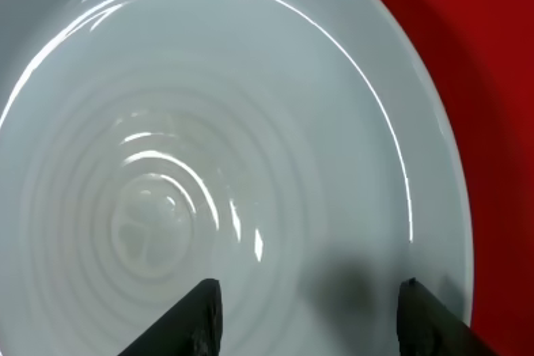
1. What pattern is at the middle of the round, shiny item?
It has concentric circular ridges.
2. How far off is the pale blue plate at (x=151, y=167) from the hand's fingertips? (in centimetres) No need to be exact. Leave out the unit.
7
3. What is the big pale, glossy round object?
A plate or shallow dish.
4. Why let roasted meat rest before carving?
Resting helps the meat keep more of its juices when it is cut.
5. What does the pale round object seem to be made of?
It seems to be made of glazed ceramic or a similar glossy material.
